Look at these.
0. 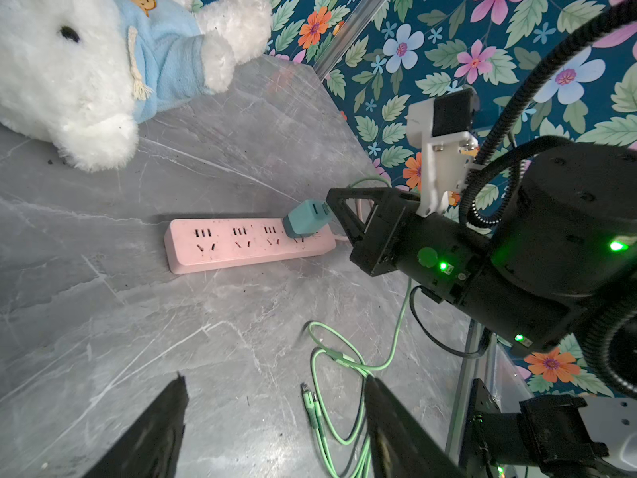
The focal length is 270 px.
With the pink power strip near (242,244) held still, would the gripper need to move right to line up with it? no
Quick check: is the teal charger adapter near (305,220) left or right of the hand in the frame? right
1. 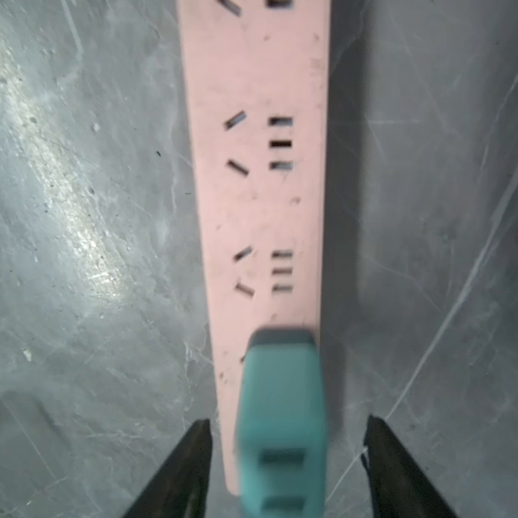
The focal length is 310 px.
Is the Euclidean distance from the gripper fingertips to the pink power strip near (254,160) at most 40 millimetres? no
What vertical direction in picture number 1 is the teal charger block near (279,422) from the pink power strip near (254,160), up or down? down
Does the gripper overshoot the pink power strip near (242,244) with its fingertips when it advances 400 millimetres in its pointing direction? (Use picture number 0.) yes
